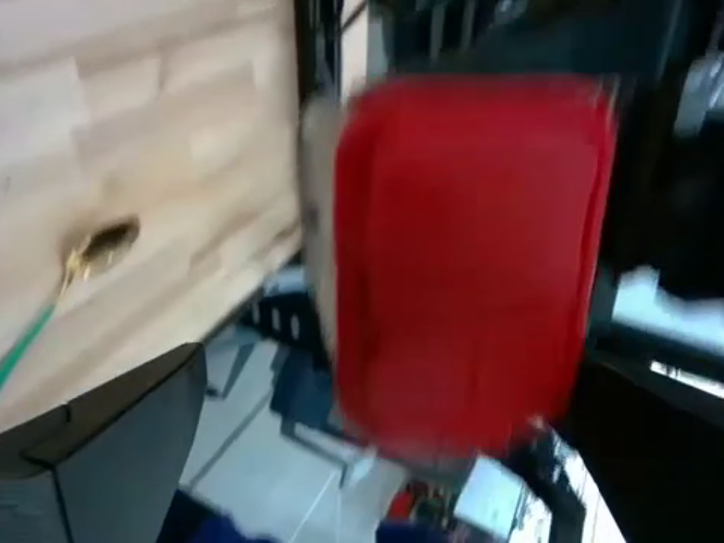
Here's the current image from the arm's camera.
Of the pair pixel (712, 441) and pixel (587, 33), the one farther out is pixel (587, 33).
In this image, the depth of pixel (442, 225) is roughly three inches.
The camera sees pixel (255, 380) at a depth of ninety-one inches.
In camera coordinates, pixel (222, 469) has a depth of ninety-three inches.
The range from the camera to pixel (315, 53) is twenty-two inches.
The camera is separated from pixel (49, 275) by fourteen inches.
Measured in 3D, the distance from pixel (315, 53) to pixel (49, 275) is fifteen inches.
